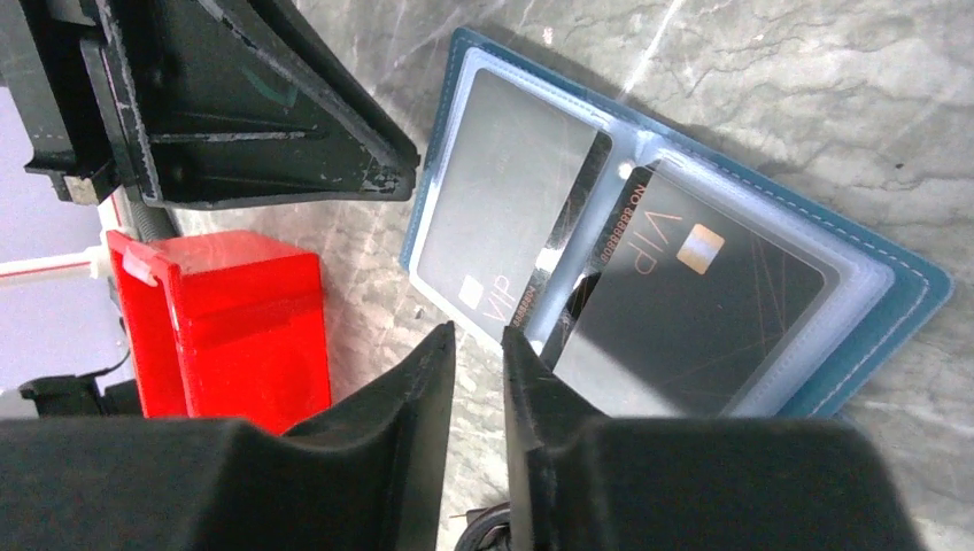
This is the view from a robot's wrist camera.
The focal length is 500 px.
Operator: Would the tool's pointing direction hit within 1 centimetre of the card holder @ (528, 218)?
(1) Yes
(2) No
Robot: 2
Operator: 8.2 centimetres forward along the gripper axis — would that still leave it short of the card holder @ (528, 218)?
(1) No
(2) Yes
Robot: 1
Operator: The dark VIP card @ (695, 293) sideways from the fingers: how far?
(1) right 6 centimetres
(2) left 6 centimetres
Robot: 1
Operator: Depth of the dark VIP card @ (695, 293) from the viewer?
(1) 13 centimetres
(2) 22 centimetres
Robot: 1
